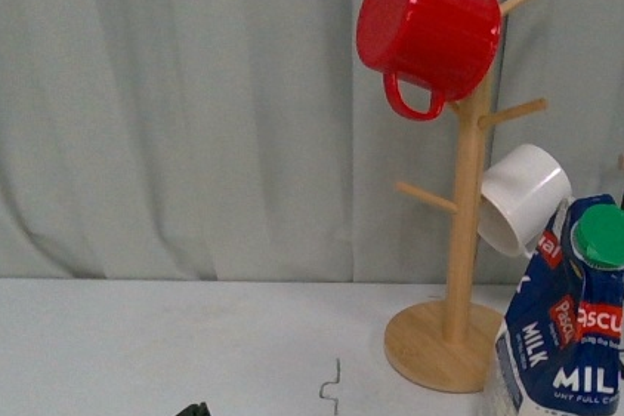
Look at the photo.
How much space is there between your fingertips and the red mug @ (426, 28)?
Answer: I'd put it at 0.297 m.
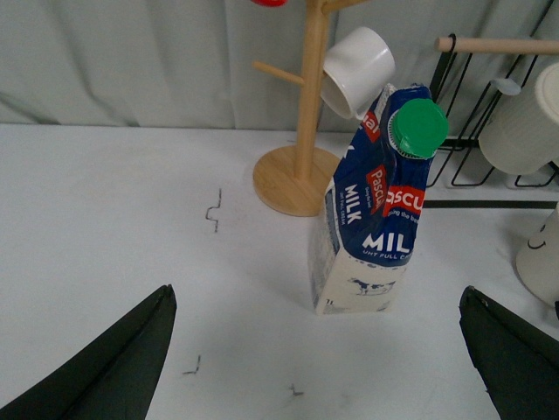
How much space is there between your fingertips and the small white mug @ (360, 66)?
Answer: I'd put it at 0.296 m.
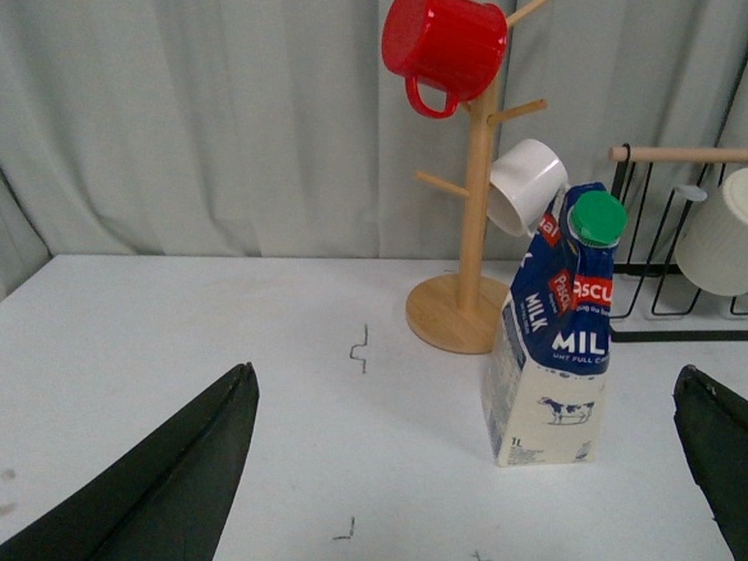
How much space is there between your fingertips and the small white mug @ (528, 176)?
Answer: I'd put it at 0.377 m.
